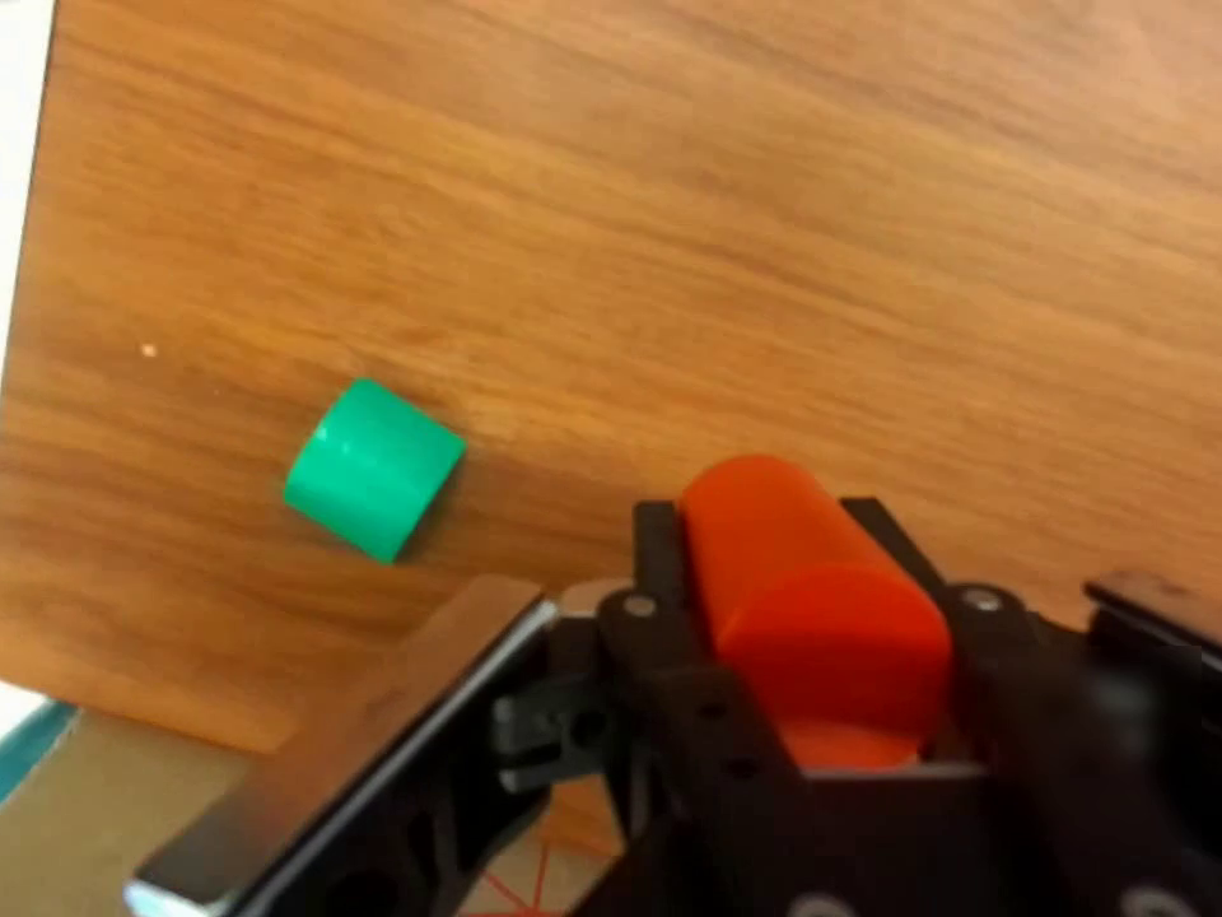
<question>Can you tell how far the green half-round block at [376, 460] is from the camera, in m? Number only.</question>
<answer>0.212</answer>
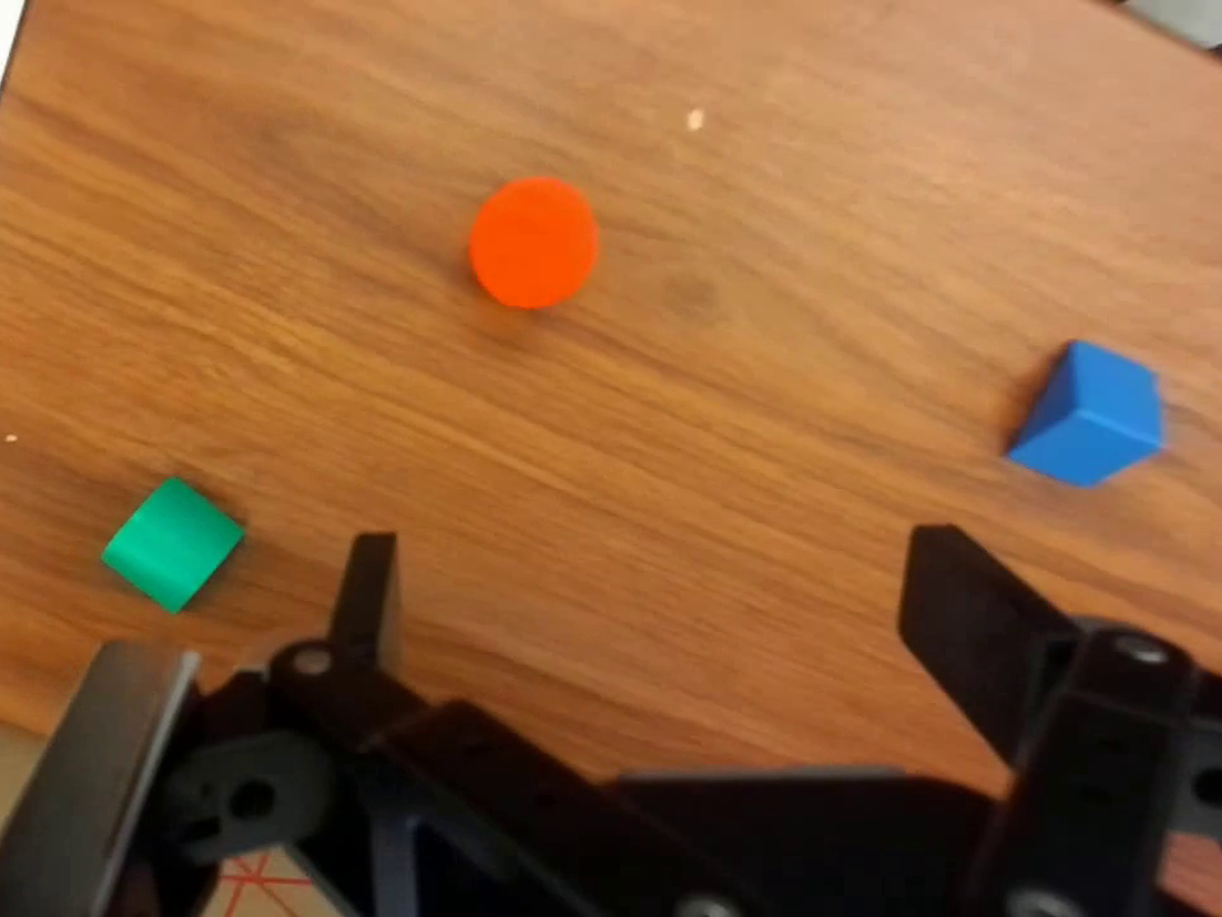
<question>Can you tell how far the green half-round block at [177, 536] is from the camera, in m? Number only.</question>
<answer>0.290</answer>
